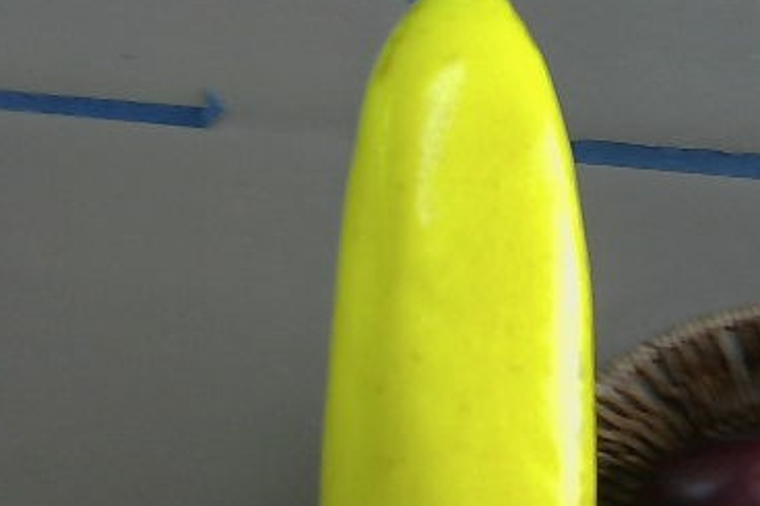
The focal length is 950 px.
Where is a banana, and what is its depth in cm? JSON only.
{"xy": [459, 424], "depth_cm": 11.8}
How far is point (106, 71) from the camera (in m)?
0.49
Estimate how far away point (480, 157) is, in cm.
12.7
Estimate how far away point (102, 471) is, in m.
0.45
